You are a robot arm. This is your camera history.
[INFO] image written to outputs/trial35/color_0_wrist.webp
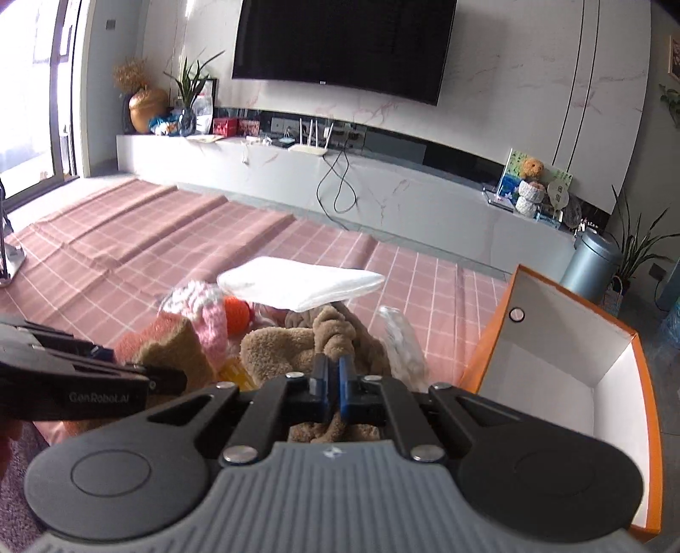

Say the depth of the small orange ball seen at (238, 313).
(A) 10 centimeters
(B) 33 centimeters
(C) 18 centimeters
B
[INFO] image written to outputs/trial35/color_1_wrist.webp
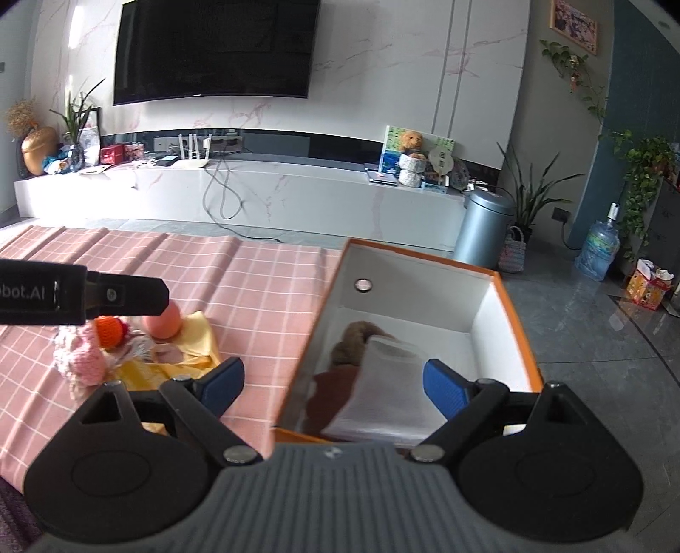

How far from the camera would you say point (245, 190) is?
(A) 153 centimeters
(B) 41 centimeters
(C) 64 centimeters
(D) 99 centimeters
A
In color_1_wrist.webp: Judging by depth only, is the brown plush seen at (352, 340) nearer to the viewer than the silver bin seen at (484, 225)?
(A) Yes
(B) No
A
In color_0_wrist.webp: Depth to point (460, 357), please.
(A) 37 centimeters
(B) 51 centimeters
A
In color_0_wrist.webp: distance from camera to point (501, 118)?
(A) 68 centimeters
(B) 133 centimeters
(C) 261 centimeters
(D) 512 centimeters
B
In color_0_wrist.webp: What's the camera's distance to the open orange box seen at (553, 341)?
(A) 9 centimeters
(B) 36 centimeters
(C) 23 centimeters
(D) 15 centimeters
B
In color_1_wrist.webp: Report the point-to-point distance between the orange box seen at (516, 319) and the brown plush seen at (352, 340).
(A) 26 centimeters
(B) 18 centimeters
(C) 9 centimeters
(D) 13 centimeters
B
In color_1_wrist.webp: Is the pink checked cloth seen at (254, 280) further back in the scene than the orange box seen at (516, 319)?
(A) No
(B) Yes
B
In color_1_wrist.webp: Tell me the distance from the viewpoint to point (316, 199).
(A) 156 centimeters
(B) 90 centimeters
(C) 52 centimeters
A
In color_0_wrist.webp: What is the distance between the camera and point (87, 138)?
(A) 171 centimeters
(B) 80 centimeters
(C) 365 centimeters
A
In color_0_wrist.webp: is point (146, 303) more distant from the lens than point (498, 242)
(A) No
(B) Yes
A
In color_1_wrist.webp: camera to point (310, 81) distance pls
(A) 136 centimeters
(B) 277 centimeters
A
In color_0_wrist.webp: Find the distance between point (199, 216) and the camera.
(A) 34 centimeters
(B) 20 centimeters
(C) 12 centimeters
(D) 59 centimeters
D
